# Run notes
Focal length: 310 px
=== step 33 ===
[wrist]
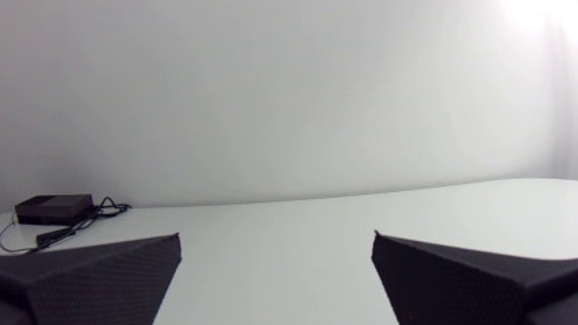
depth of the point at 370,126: 779 millimeters.
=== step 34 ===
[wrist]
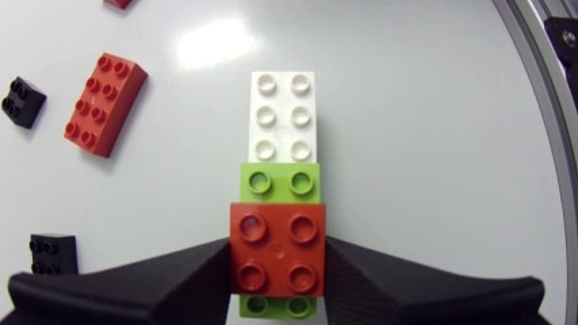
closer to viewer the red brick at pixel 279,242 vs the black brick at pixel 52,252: The red brick.
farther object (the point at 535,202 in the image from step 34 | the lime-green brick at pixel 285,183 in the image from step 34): The point at 535,202 in the image from step 34.
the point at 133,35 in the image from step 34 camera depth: 190 millimeters.
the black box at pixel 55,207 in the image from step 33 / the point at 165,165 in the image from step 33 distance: 330 millimeters.
